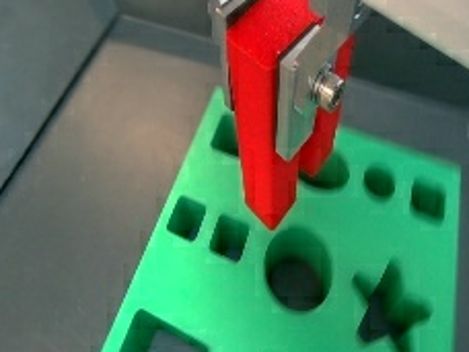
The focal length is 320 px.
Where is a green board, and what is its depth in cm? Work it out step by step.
Location: (330, 320)
Edges: (144, 257), (453, 344)
Size in pixels = √((453 - 144)² + (344 - 257)²) = 321 px
True size ≈ 22.9 cm
Depth = focal length · true size / size in pixels = 320 · 22.9 / 321 = 22.8 cm
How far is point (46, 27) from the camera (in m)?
0.387
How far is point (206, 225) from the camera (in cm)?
26.3
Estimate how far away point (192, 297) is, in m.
0.240
